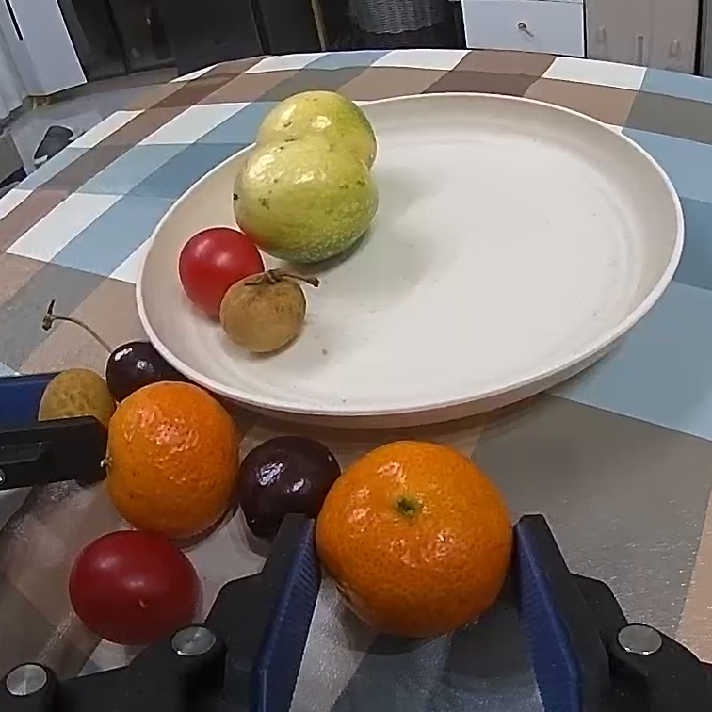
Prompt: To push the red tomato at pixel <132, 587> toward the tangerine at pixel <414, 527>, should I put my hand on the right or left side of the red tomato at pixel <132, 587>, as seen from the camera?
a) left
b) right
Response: a) left

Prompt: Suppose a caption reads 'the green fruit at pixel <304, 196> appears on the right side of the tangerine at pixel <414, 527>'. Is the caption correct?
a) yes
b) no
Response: b) no

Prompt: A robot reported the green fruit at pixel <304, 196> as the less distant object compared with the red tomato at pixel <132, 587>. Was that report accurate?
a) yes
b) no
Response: b) no

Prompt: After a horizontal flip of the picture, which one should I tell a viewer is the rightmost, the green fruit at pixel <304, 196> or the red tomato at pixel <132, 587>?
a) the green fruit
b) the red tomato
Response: b) the red tomato

